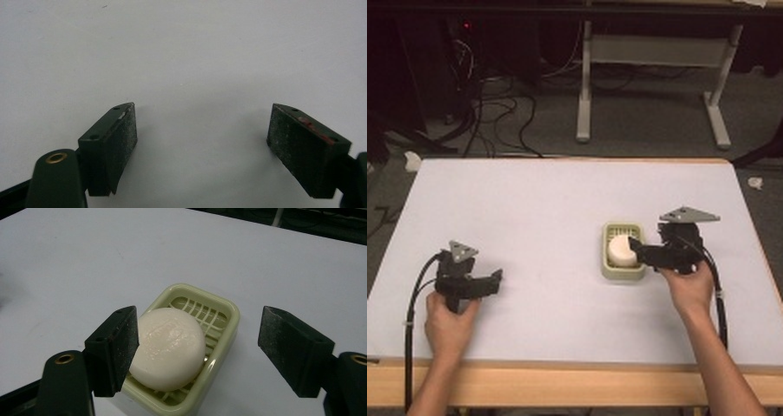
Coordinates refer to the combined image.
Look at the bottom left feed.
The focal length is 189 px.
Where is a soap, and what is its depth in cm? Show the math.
Location: (169, 347)
Opposite edges: (162, 391), (176, 308)
Size in the image = √((176 − 162)² + (391 − 308)²) = 84 px
True size ≈ 6.6 cm
Distance = focal length × true size / size in the image = 189 × 6.6 / 84 = 14.8 cm
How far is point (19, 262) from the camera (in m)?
0.31
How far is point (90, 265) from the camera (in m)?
0.29
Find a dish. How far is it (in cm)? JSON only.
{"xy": [226, 332], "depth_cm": 16.9}
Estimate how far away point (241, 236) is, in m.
0.31
